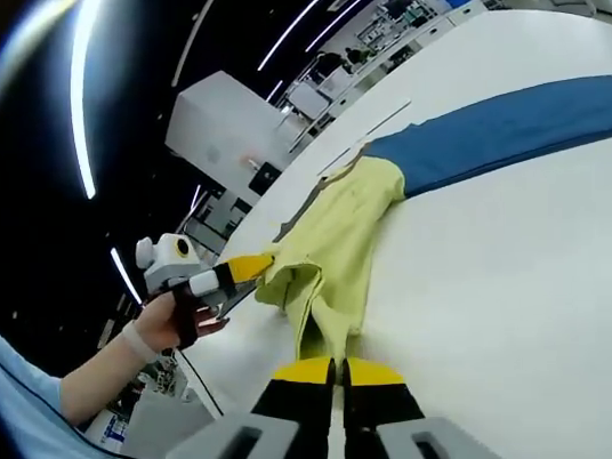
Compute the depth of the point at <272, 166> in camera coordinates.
Roughly 278.4 centimeters

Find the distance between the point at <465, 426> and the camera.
Roughly 6.1 centimeters

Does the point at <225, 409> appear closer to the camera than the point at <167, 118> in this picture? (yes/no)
Yes

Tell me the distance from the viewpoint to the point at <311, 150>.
Roughly 100.1 centimeters

